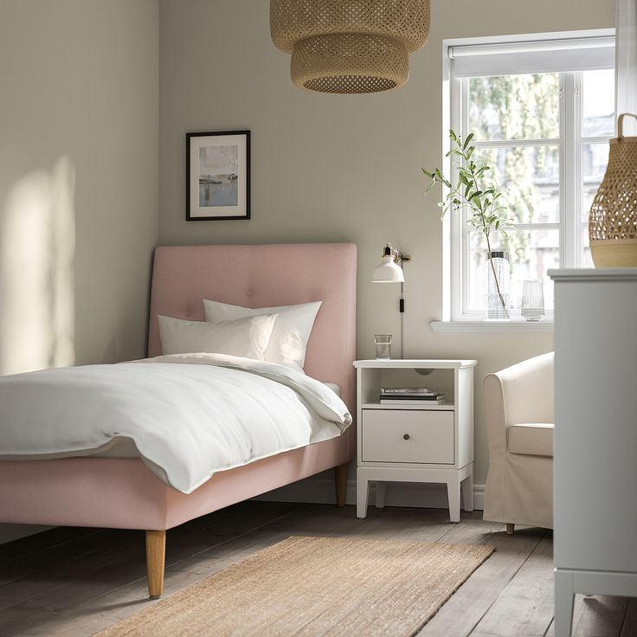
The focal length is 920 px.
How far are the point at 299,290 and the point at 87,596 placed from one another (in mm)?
2106

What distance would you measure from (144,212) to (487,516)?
7.63 ft

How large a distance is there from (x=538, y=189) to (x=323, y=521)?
1971 mm

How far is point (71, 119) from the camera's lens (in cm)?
410

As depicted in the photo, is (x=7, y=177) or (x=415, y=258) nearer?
(x=7, y=177)

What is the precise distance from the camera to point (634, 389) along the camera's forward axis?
1.91 meters

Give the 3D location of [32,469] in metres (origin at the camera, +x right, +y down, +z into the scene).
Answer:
(-0.85, 0.45, 2.73)

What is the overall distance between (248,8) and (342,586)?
10.4 feet

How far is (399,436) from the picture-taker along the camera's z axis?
4.11 metres

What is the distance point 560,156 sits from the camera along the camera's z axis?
4.60m

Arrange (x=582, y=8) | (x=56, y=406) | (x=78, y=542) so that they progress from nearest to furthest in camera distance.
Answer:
(x=56, y=406)
(x=78, y=542)
(x=582, y=8)

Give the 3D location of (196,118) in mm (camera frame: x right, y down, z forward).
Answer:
(-646, -1057, 4875)

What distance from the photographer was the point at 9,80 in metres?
3.64

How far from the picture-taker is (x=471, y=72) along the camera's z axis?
464cm

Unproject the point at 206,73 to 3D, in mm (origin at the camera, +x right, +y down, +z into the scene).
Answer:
(-589, -1290, 4859)

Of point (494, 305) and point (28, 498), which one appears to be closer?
point (28, 498)

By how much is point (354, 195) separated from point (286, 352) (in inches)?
36.4

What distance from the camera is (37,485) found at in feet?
8.95

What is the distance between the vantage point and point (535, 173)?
4656 mm

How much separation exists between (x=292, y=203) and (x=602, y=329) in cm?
293

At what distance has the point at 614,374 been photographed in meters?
1.93

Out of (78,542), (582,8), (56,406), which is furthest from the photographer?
(582,8)

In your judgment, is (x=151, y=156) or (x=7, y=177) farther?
(x=151, y=156)
